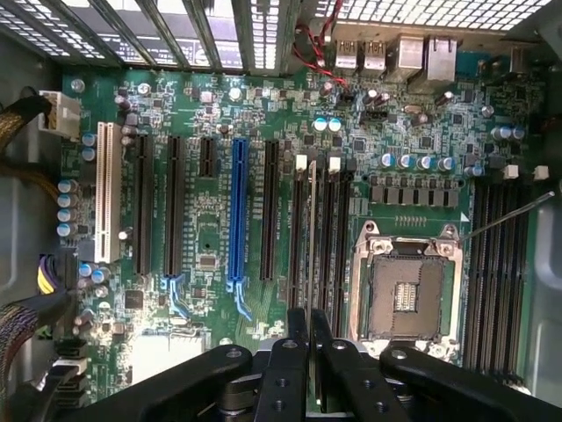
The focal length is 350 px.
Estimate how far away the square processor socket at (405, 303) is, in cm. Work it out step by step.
Physical size ≈ 5.7 cm
Edge pixels: (403, 339), (408, 256)
Size in pixels = sqrt((408 - 403)^2 + (339 - 256)^2) = 83 px
Depth = focal length * physical size / size in pixels = 350 * 5.7 / 83 = 24.0 cm
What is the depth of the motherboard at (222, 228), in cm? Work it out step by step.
Physical size ≈ 27.0 cm
Edge pixels: (61, 235), (472, 219)
Size in pixels = sqrt((472 - 61)^2 + (235 - 219)^2) = 411 px
Depth = focal length * physical size / size in pixels = 350 * 27.0 / 411 = 23.0 cm
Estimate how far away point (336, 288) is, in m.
0.231
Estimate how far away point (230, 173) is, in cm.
22.7
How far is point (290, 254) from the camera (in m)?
0.229
